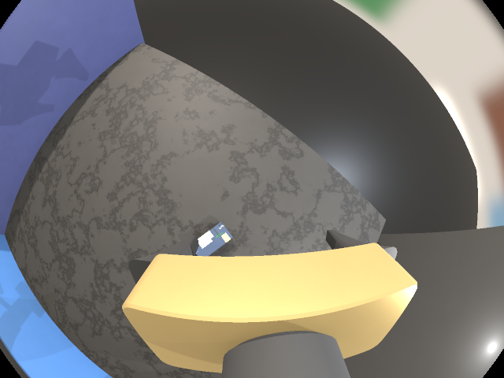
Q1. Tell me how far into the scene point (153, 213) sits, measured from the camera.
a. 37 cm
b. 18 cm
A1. a

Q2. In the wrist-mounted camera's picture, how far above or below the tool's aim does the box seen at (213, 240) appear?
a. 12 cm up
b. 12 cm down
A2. b

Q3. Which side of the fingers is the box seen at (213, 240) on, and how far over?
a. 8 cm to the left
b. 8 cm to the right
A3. a

